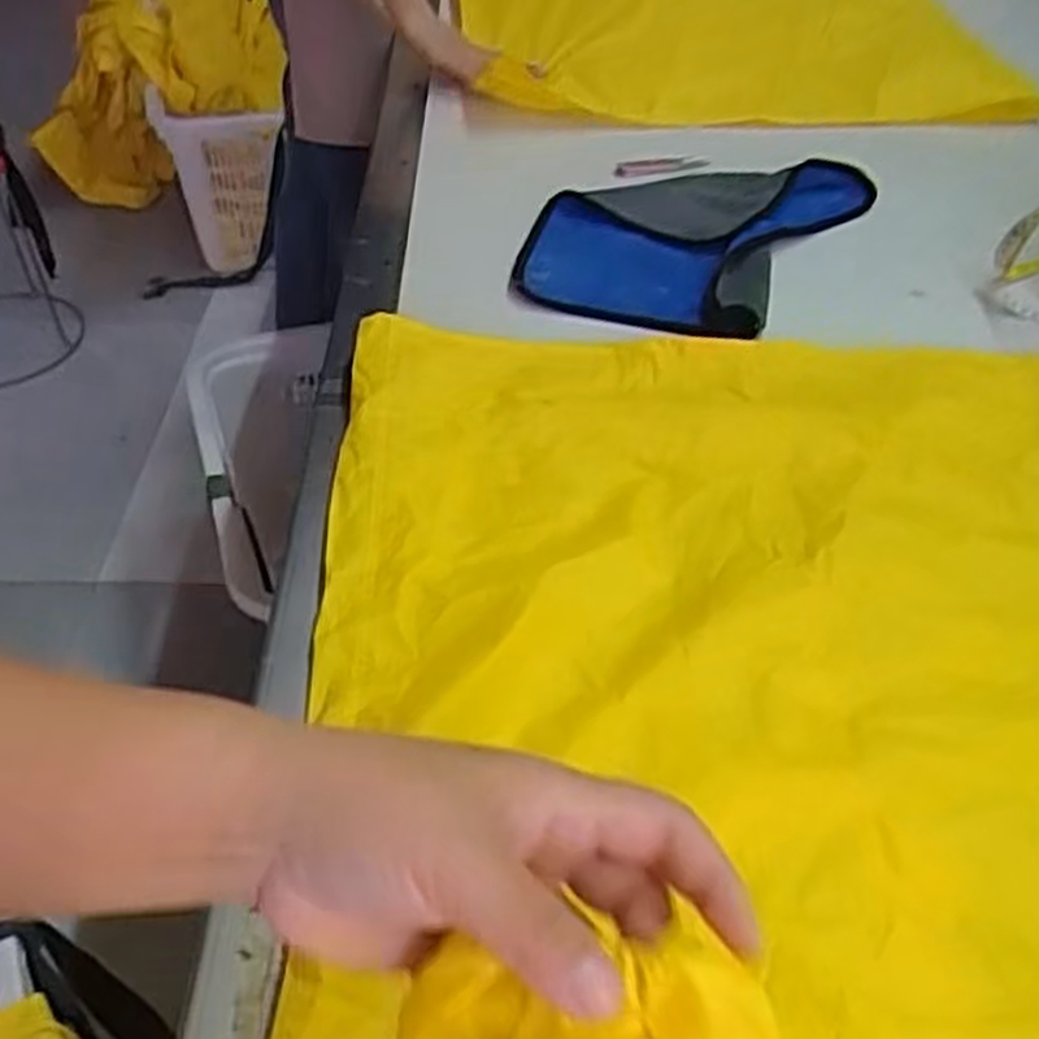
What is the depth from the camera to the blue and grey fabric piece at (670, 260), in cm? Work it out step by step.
Opposite edges: (516, 255), (870, 210)
Physical span across the view ≈ 34.5 cm
Span in the image = √((870 - 516)² + (255 - 210)²) = 357 px
Focal length ≈ 1010 px
Depth = focal length × physical span / span in the image = 1010 × 34.5 / 357 = 97.6 cm
